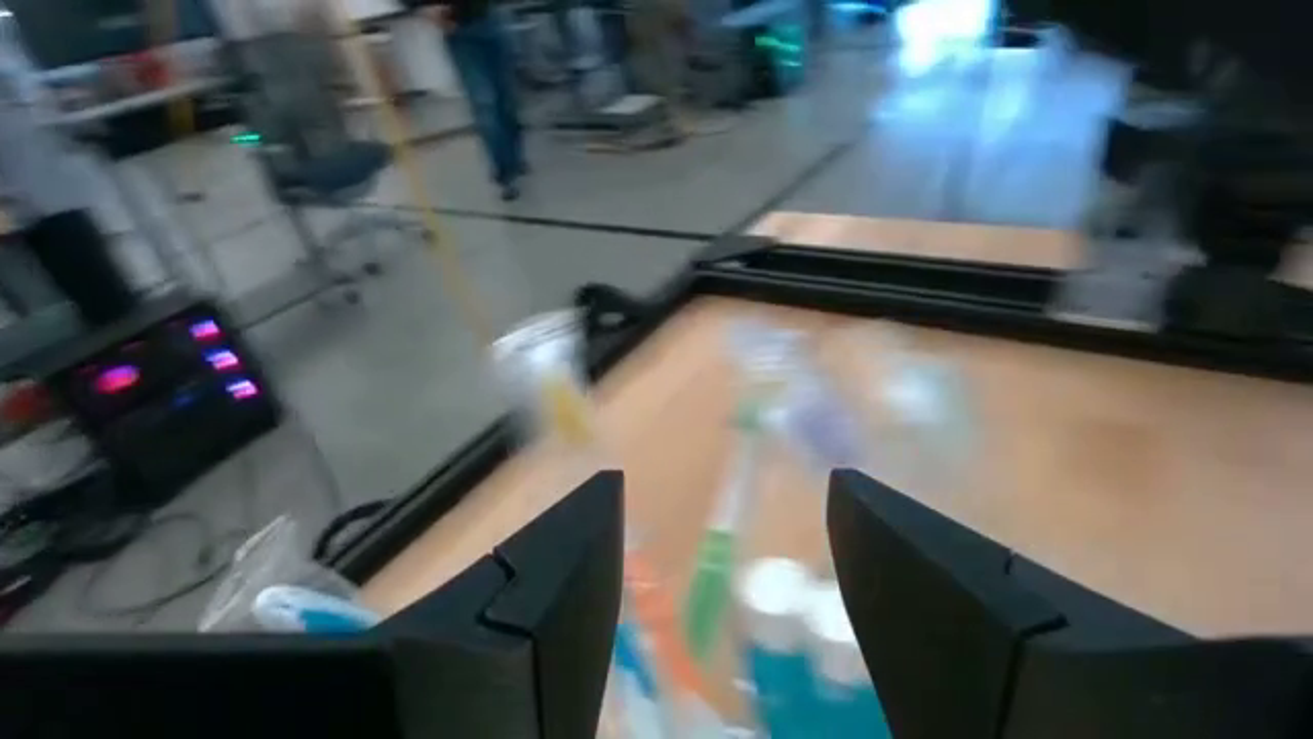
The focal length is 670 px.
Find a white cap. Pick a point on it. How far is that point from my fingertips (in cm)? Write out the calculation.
Where the fingertips would meet: at (723, 493), depth ≈ 11.0 cm
White cap: at (772, 584), depth ≈ 20.9 cm
Ahead = object depth − fingertip depth = 20.9 − 11.0 = 9.9 cm
Right of the fingertips ≈ 2.5 cm
Down from the fingertips ≈ 4.6 cm
Straight-line distance = √(ahead² + right² + down²) = √(9.9² + 2.5² + 4.6²) = 11.2 cm
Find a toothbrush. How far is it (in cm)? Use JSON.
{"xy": [712, 575], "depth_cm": 22.3}
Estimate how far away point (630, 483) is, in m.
0.406
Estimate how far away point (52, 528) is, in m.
1.940
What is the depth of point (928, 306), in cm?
47.7
